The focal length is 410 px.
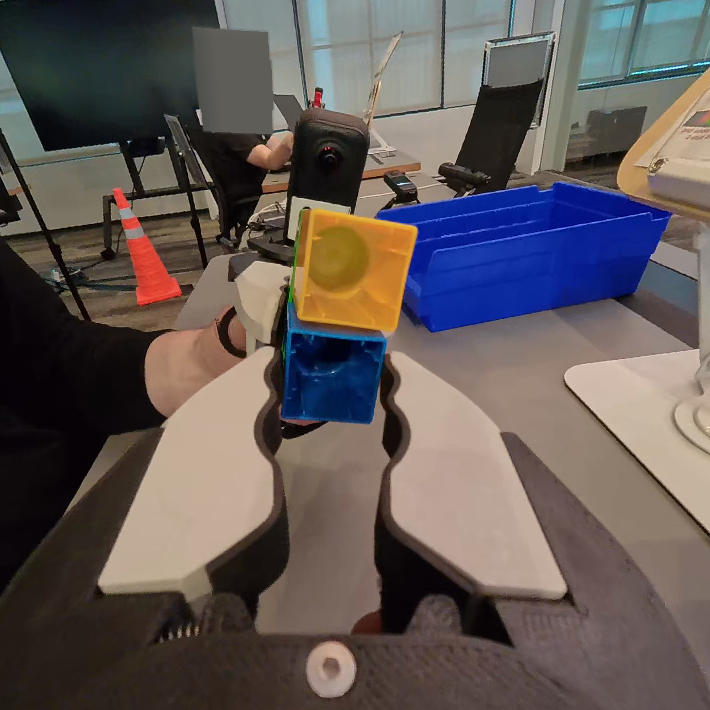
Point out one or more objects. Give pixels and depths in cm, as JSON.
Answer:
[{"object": "yellow block", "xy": [352, 270], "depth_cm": 11.8}, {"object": "white stand", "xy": [703, 462], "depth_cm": 30.0}, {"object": "blue block", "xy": [331, 379], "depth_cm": 13.1}]

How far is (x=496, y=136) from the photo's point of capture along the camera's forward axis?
139.3 cm

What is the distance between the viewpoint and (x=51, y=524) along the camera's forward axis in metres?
0.294

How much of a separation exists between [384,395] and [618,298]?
522 millimetres

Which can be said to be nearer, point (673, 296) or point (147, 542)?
point (147, 542)

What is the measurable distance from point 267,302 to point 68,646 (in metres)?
0.132

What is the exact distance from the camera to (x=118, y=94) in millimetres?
3389

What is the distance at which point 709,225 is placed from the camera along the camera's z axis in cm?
30.7

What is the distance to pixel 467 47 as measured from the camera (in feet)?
15.653

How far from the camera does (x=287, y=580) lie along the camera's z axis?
244 mm

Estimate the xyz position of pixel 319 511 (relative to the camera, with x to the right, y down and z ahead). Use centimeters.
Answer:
(-2.7, 11.3, 28.7)

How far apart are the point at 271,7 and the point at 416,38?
1533 millimetres

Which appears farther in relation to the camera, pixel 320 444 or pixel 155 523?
pixel 320 444

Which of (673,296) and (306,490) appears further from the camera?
(673,296)

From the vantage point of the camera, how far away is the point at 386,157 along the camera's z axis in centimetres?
225.7

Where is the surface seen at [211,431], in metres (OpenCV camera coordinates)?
(-0.033, 0.018, 0.090)

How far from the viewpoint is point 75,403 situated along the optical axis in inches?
13.85

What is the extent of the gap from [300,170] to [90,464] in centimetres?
30.9
